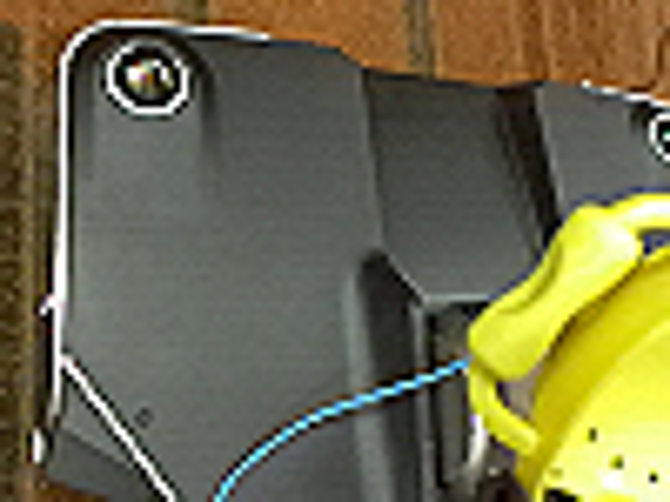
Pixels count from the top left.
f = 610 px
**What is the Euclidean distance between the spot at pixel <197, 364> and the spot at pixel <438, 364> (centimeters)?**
16.0 centimeters

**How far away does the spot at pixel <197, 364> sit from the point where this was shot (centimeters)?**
41.8 centimeters

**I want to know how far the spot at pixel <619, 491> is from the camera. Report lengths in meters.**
0.138 meters

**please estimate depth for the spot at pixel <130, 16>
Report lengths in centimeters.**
74.2 centimeters

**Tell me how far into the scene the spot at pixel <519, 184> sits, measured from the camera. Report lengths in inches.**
23.3 inches

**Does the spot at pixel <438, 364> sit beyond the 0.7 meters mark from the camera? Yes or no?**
no

